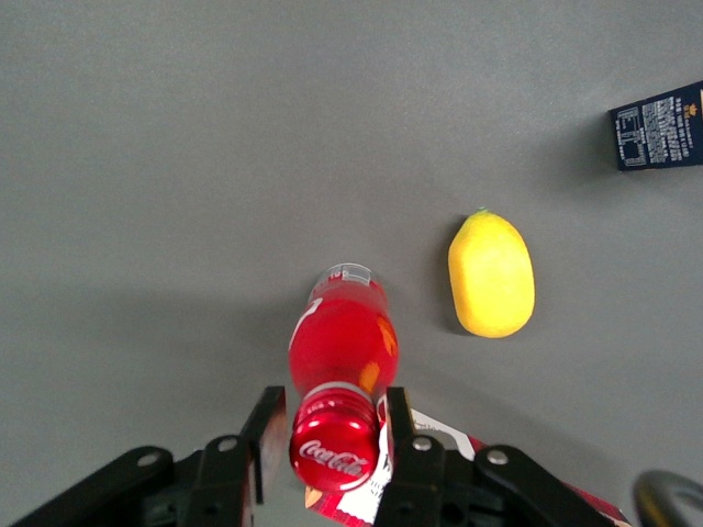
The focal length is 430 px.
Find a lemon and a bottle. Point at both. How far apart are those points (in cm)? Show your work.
Lemon: pixel (491, 275), depth ≈ 26.0 cm
Bottle: pixel (339, 346), depth ≈ 16.9 cm
Offset across the image ≈ 9.3 cm
Depth offset = 26.0 − 16.9 = 9.1 cm
Distance = √(offset across the image² + depth offset²) = √(9.3² + 9.1²) = 13.0 cm
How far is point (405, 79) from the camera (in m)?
0.282
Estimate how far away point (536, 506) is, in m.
0.083
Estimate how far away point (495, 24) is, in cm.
27.7
